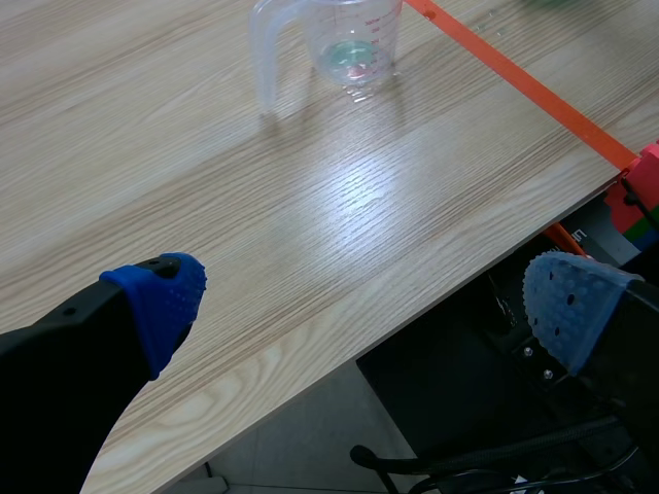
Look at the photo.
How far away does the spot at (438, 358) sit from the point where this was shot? 0.473m
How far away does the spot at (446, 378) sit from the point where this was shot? 0.464m
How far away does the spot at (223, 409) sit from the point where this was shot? 0.251m
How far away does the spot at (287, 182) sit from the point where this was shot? 0.319m
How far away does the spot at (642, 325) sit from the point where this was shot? 0.076m
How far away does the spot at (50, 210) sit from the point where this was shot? 0.327m
